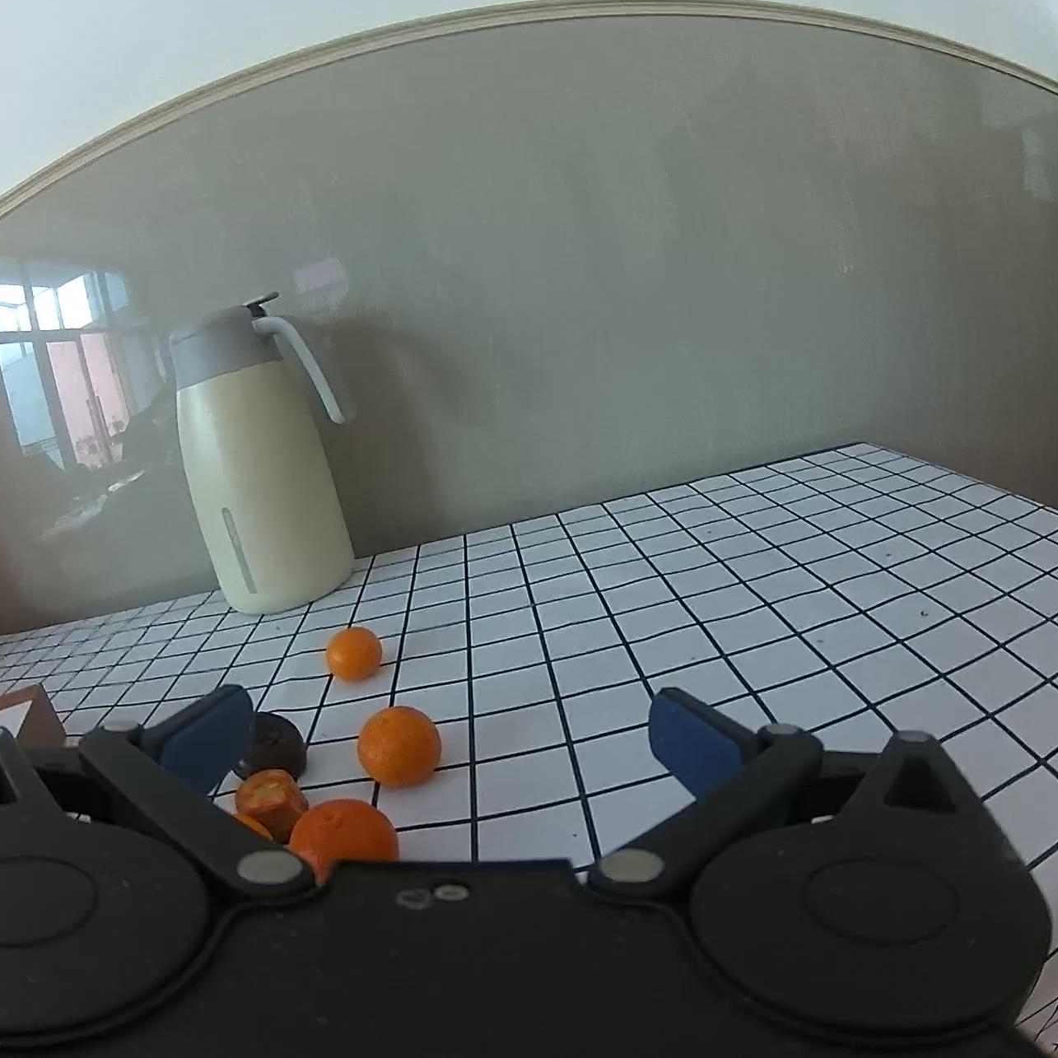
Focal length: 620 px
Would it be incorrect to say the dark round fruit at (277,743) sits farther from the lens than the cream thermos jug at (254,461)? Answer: yes
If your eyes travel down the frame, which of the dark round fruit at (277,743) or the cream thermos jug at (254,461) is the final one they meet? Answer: the dark round fruit
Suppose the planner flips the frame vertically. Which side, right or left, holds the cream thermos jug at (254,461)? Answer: left
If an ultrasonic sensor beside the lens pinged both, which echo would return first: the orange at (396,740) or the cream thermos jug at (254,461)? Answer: the orange
